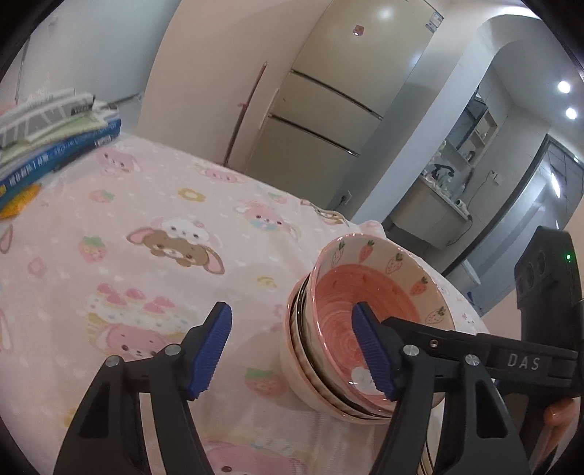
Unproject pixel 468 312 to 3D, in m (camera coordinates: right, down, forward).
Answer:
(0.419, 0.158, 0.395)

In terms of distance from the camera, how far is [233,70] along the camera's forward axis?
104.9 centimetres

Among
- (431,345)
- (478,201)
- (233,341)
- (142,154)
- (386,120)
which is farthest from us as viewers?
(478,201)

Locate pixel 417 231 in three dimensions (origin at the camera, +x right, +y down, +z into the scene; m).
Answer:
(1.005, -0.119, 1.598)

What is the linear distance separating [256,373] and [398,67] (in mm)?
1258

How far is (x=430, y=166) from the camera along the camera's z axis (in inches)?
64.06

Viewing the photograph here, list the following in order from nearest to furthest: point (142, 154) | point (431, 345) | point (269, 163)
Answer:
1. point (431, 345)
2. point (142, 154)
3. point (269, 163)

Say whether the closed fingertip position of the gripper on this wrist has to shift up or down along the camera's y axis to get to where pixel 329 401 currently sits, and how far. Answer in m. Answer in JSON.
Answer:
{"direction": "down", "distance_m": 0.044}

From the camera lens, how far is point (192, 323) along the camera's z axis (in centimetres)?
14.4

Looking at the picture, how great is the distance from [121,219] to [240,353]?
0.547ft

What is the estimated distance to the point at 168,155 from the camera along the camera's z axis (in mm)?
286

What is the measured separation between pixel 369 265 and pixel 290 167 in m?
1.04

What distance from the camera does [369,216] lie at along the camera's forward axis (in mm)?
1467

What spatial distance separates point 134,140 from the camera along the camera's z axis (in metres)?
0.27

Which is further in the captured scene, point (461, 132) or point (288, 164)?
point (461, 132)

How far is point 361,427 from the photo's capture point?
0.13 m

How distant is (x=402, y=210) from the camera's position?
1.51m

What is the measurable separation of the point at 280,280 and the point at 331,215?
7.51 inches

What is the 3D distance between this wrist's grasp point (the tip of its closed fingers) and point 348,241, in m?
0.05

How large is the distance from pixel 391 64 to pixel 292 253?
1.11 meters

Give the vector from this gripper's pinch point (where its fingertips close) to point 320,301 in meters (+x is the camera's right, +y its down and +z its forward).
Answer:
(0.020, 0.003, 0.020)

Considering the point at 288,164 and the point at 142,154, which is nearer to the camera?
the point at 142,154

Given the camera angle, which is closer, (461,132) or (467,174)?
(461,132)

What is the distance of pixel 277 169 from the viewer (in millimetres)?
1116

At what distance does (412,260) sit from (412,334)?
66 mm

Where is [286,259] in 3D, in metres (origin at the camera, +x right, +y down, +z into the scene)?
(-0.006, 0.015, 0.246)

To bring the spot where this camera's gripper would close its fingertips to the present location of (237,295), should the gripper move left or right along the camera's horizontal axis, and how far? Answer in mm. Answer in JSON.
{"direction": "left", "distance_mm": 46}
